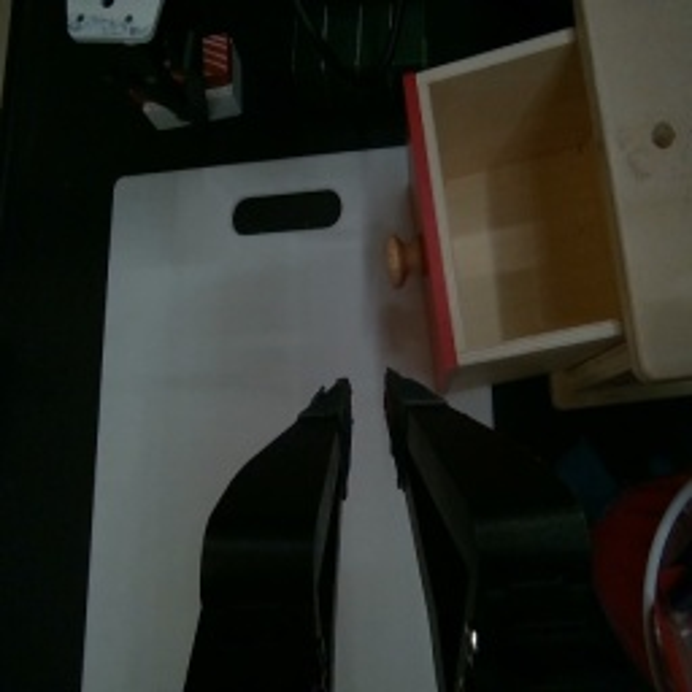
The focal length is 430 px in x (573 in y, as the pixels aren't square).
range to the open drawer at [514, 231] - 0.283 m
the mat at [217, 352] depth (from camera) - 0.296 m
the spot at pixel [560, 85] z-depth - 0.223 m
